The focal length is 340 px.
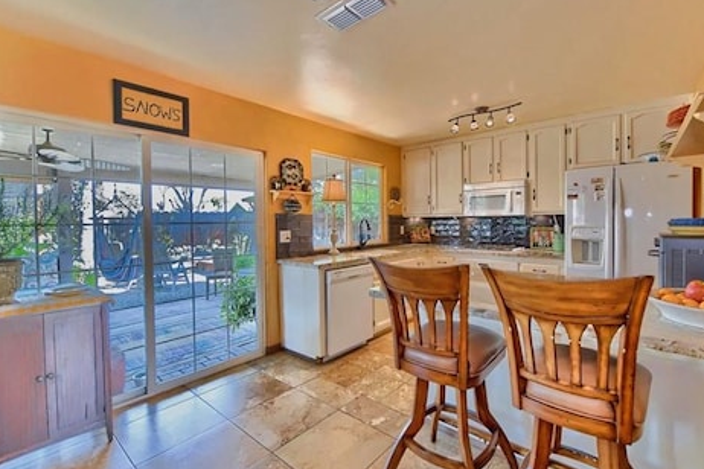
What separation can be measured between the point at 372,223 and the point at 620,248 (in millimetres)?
2710

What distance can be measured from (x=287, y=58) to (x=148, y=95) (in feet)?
3.55

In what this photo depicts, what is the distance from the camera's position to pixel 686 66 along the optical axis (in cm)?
205

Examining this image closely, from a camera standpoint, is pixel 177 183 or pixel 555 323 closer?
pixel 555 323

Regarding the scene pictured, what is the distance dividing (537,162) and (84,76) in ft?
12.8

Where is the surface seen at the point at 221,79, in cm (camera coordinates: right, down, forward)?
(-96, -119, 265)

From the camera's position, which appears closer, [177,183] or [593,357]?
[593,357]

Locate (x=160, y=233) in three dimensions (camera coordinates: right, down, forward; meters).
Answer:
(-1.43, -0.02, 2.76)

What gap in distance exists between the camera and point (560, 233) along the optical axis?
3.52 meters

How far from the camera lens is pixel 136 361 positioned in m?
2.70

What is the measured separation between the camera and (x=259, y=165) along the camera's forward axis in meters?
3.25

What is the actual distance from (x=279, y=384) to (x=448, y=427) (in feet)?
4.45

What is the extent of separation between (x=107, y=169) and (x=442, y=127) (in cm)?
308

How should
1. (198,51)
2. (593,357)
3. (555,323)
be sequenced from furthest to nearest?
1. (198,51)
2. (593,357)
3. (555,323)

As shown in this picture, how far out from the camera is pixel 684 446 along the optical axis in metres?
1.24

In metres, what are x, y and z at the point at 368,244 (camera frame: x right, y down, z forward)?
(0.25, 0.11, 4.31)

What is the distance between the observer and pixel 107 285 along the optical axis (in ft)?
8.45

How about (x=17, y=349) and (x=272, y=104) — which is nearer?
(x=17, y=349)

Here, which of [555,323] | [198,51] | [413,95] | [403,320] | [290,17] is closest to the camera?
[555,323]

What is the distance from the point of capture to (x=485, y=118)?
3.37 meters

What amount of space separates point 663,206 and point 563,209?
2.92ft

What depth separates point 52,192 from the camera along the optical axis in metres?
2.34

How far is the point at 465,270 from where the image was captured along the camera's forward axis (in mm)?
1150
